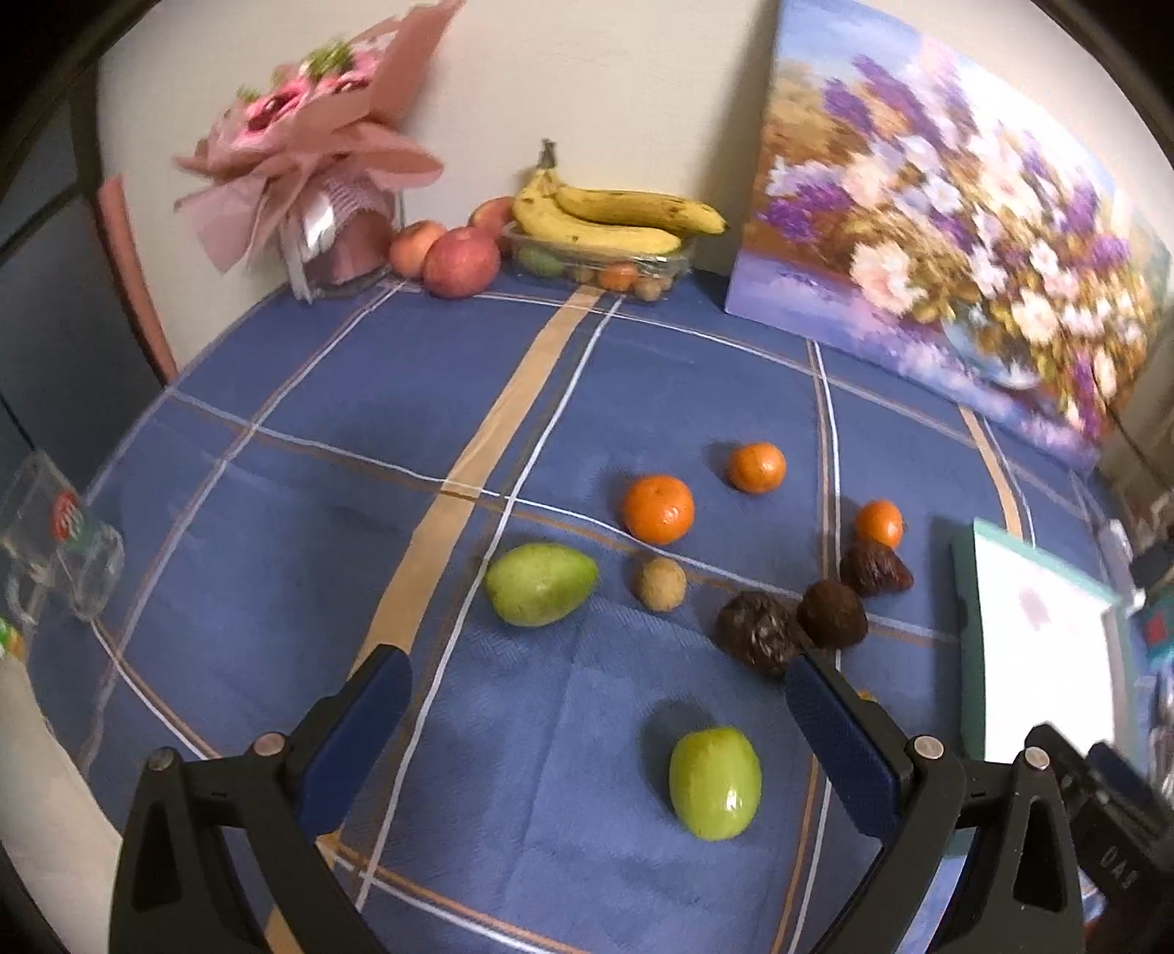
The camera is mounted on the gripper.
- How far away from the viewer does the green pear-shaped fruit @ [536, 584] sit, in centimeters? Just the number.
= 19.3
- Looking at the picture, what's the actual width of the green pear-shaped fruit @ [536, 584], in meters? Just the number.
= 0.049
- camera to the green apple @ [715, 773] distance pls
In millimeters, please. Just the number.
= 149
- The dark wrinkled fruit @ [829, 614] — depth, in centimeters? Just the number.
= 19.9
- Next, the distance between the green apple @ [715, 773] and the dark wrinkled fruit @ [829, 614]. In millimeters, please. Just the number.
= 100
